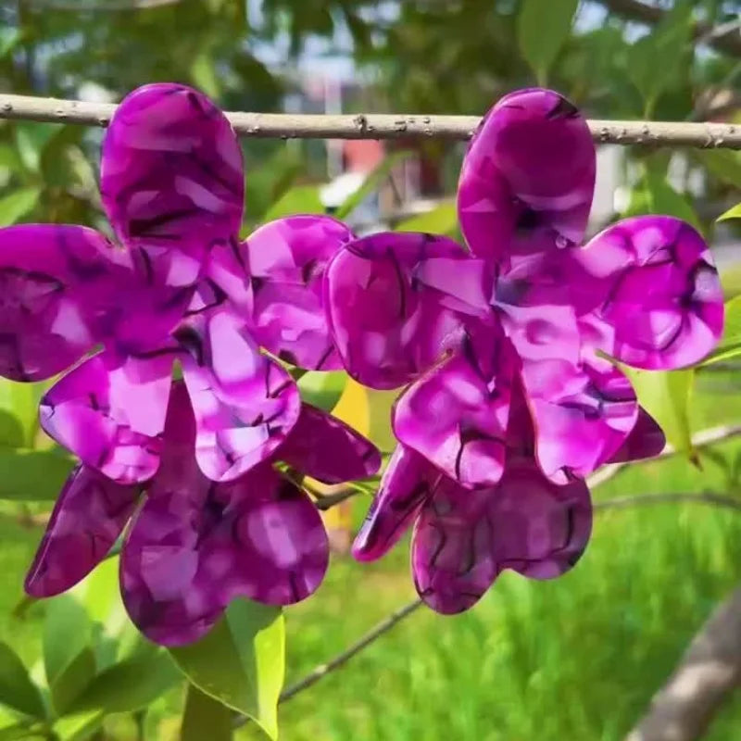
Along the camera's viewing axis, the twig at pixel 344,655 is 34.6 cm out.
